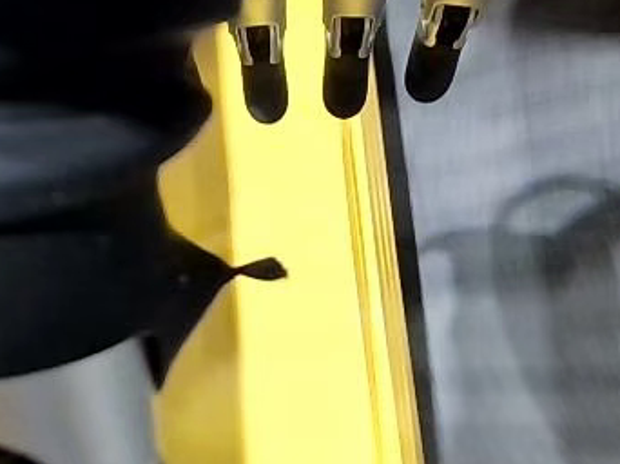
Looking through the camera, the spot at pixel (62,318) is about 6.6 cm away.
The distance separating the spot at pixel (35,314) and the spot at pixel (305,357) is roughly 39.7 cm.
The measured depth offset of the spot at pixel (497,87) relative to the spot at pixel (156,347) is 47.9 cm.
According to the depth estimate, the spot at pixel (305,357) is 44.9 cm from the camera.
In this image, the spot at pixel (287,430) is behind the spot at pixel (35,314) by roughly 39.3 cm.
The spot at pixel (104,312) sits 6.9 cm from the camera.
